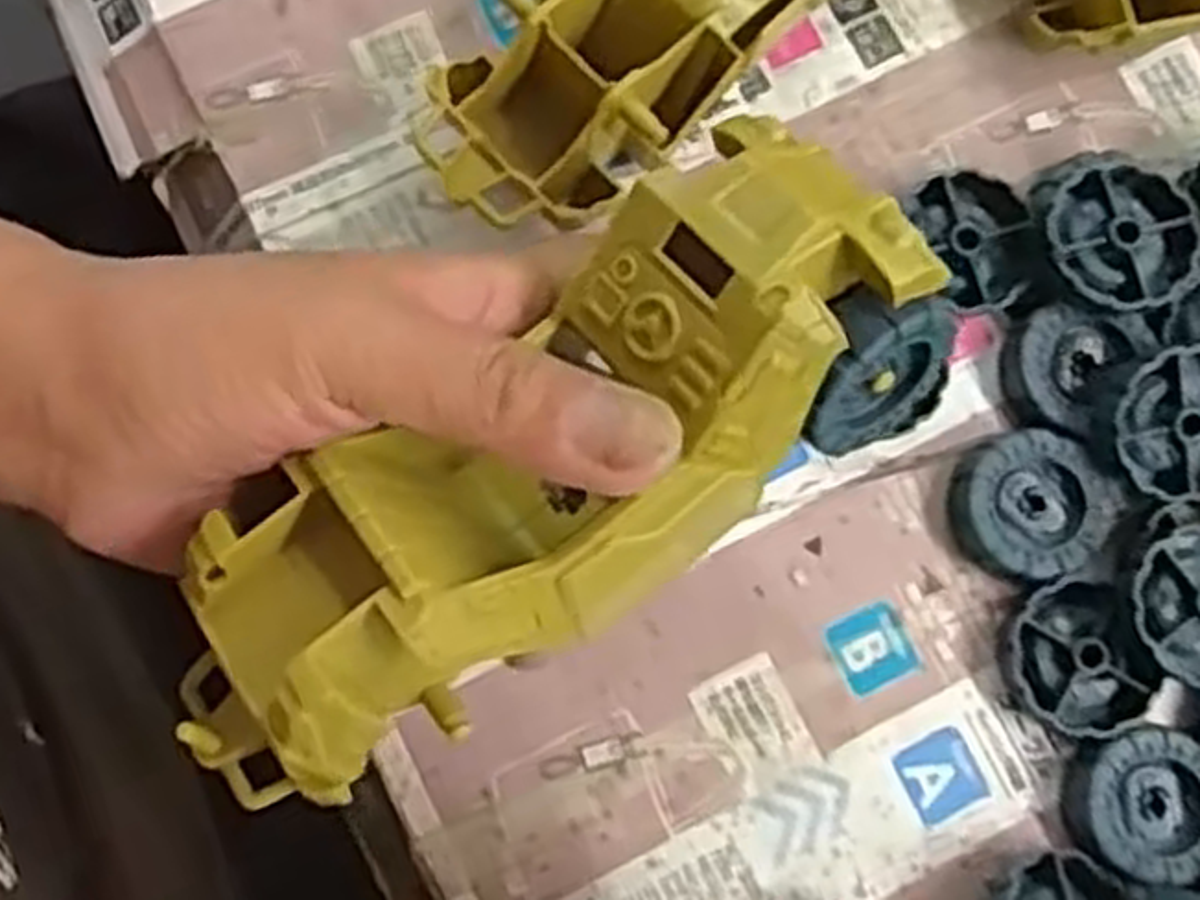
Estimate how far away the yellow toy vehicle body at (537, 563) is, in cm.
27.3
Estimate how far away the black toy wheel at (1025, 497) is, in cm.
36.0
